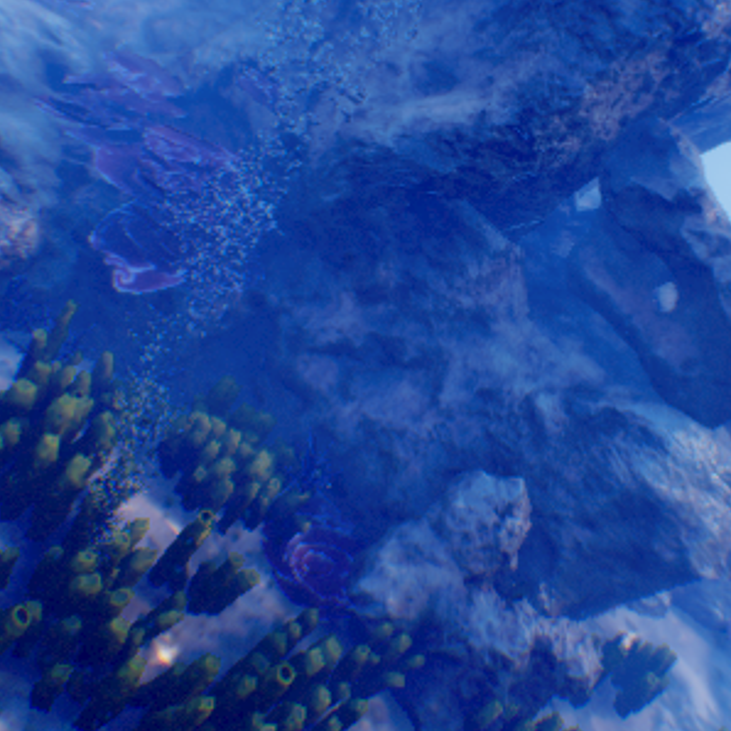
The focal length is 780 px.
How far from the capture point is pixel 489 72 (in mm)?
7684

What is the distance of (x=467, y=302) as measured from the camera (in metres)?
8.67

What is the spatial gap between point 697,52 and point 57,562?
6.91 m

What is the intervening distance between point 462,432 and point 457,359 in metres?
0.81

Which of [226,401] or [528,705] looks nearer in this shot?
[528,705]

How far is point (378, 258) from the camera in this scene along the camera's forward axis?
343 inches

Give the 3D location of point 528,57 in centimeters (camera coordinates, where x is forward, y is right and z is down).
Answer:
(725, 160, -304)

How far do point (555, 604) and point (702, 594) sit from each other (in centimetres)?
357

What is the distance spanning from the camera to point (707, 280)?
7537mm

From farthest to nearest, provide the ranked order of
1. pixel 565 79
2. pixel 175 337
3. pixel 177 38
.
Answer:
pixel 177 38, pixel 175 337, pixel 565 79

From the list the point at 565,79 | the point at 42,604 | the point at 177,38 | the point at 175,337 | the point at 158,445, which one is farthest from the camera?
the point at 177,38

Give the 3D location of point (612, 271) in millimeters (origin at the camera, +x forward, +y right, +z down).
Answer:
(8764, 2868, -1081)

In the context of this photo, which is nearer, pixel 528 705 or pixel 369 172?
pixel 528 705

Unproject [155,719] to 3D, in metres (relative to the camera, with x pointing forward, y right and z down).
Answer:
(5.46, -1.14, 1.99)

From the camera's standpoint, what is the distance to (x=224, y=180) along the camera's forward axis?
8.48 meters

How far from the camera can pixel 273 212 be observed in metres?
9.64

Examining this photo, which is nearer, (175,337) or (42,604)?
(42,604)

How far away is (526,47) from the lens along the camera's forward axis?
7310mm

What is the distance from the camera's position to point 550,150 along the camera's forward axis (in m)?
7.42

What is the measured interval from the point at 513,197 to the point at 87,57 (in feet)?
19.1

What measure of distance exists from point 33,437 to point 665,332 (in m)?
5.81

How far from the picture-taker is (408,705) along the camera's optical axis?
282 inches

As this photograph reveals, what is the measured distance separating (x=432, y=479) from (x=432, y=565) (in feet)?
3.51
